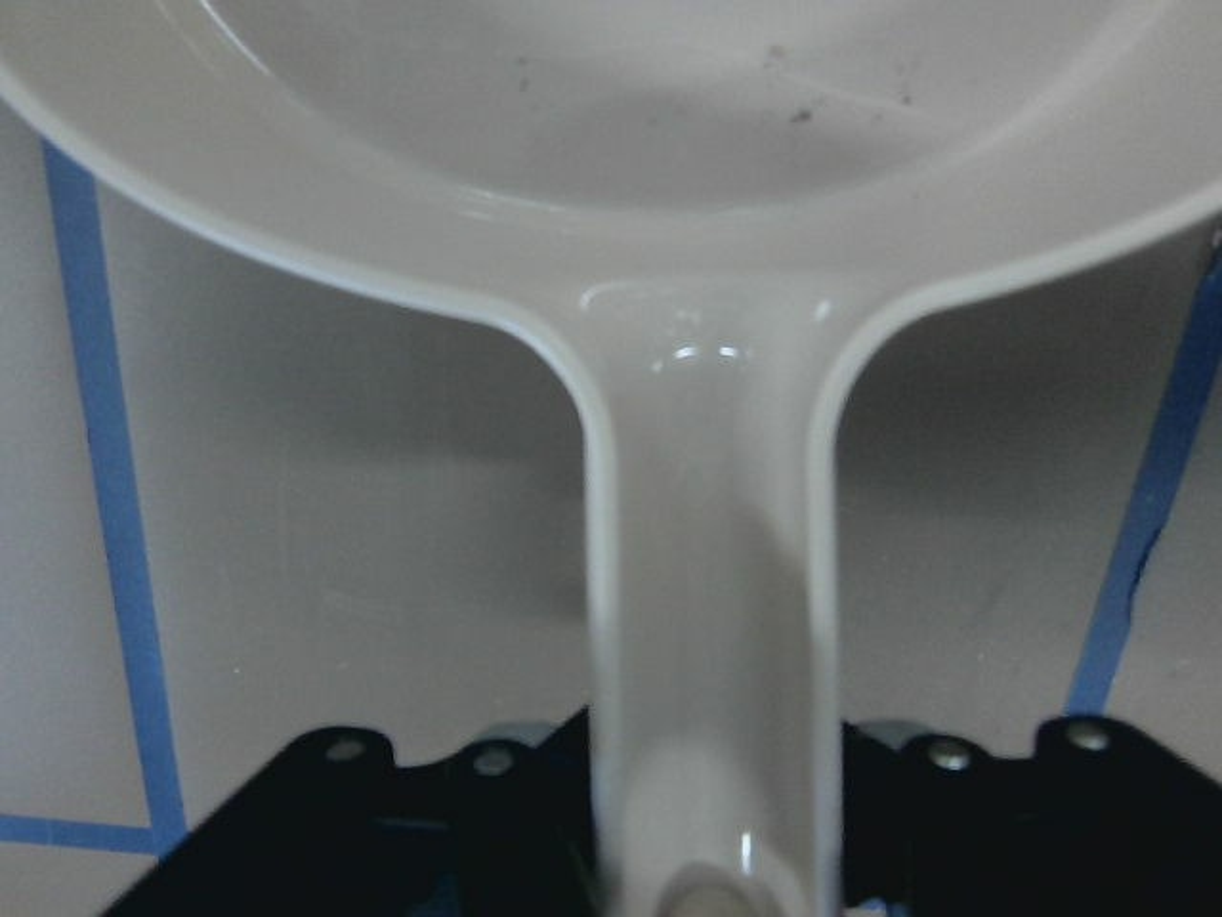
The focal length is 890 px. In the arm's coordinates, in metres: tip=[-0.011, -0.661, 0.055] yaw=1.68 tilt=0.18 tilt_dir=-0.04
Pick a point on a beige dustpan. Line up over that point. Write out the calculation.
Beige dustpan: at (709, 575)
Where the gripper would land: (690, 673)
Error right in the image ~ 0.003 m
Error up in the image ~ 0.020 m
Image right, in the arm's axes = (cos(yaw), sin(yaw)) = (cos(1.68), sin(1.68)) = (-0.109, 0.994)
Image up, in the arm's axes = (-sin(yaw), cos(yaw)) = (-0.994, -0.109)
Move = error right * image right + error up * image up = 0.003 * (-0.109, 0.994) + 0.020 * (-0.994, -0.109) = (-0.020, 0.001) m
Goal = tip + move = (-0.011, -0.661) + (-0.020, 0.001) = (-0.031, -0.660) m
Length of the move = sqrt((-0.020)**2 + 0.001**2) = 0.02002 m
Lined up before the move (within 0.02 m)? 0.02002 >= 0.02, so no
